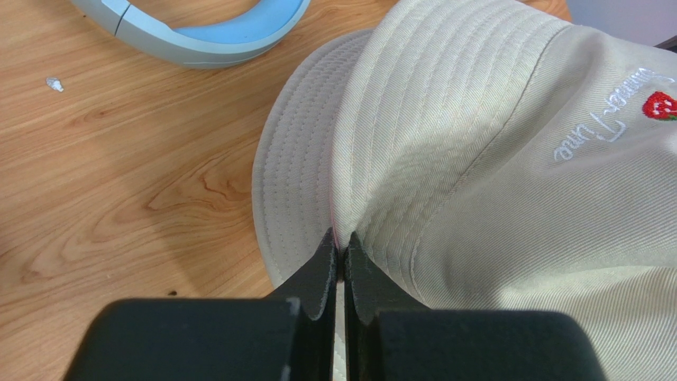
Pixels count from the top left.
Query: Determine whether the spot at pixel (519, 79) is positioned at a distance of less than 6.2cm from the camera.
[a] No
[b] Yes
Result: [a]
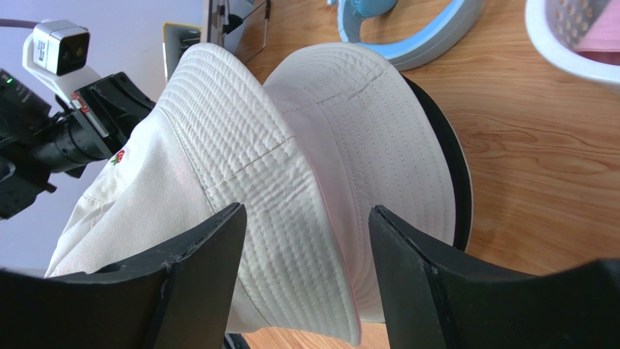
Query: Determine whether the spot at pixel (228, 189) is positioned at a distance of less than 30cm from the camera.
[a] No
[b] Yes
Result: [b]
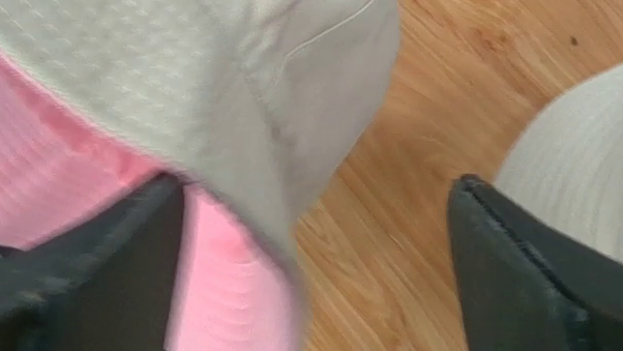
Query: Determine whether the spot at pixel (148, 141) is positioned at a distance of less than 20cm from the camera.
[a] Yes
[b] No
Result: [a]
